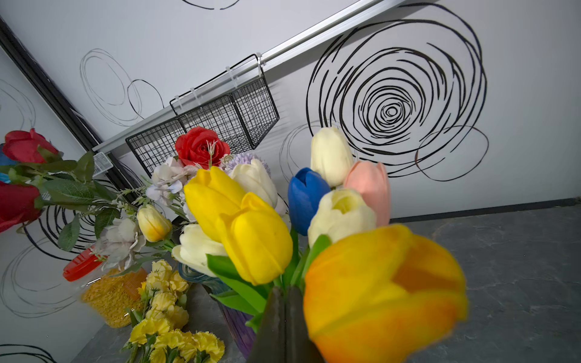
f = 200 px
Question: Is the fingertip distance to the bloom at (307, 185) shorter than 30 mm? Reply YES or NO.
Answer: NO

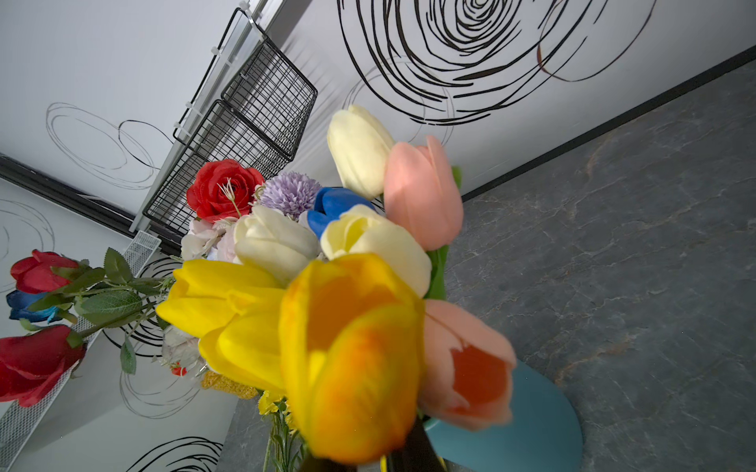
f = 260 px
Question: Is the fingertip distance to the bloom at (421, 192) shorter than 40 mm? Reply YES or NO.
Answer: NO

